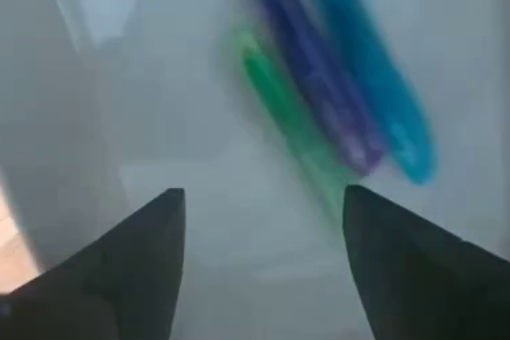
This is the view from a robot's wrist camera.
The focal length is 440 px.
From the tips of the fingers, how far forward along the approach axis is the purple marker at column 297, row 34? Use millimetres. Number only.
26
